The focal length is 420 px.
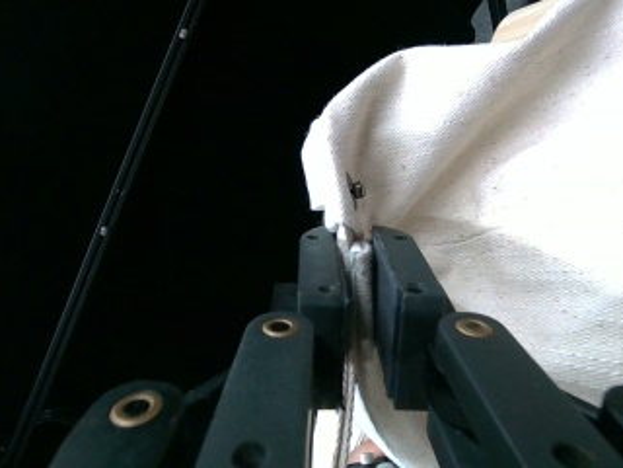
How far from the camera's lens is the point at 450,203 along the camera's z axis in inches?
6.65

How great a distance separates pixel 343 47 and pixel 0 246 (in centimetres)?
101.9

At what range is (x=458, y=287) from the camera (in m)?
0.17

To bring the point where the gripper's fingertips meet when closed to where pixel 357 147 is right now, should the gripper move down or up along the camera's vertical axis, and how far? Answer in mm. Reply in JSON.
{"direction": "up", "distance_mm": 37}

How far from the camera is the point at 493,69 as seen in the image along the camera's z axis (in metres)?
0.15

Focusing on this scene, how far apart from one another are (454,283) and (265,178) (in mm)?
1062

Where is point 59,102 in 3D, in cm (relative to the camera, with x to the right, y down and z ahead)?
(-57.9, -30.2, 97.2)

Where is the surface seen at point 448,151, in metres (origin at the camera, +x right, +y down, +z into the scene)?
(0.050, -0.030, 0.153)

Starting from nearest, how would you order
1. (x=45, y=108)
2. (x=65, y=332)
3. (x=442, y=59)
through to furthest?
(x=442, y=59) → (x=45, y=108) → (x=65, y=332)

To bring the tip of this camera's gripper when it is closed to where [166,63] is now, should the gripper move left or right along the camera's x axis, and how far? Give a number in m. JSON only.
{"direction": "left", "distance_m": 0.365}

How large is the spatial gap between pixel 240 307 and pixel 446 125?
45.64 inches

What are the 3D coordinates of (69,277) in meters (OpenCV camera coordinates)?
(-0.603, 0.109, 1.053)

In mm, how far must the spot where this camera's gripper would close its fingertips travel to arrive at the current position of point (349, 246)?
6

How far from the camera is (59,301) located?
1.06 m

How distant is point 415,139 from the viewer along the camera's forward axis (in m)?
0.15

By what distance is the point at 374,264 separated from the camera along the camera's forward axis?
4.17 inches

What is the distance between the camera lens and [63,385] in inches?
43.13

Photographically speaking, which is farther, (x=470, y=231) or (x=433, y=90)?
(x=470, y=231)

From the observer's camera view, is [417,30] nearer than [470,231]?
No

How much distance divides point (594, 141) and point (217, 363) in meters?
1.24

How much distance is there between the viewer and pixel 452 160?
160 millimetres

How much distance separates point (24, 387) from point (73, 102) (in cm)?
71.9

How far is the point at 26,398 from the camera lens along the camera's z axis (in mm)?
1073

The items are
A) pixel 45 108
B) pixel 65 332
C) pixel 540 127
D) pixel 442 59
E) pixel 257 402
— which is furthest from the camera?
pixel 65 332

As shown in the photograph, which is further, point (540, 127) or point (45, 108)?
point (45, 108)

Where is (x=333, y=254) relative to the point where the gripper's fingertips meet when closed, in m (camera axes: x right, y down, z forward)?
(-0.005, -0.004, -0.010)

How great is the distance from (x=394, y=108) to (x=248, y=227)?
42.68 inches
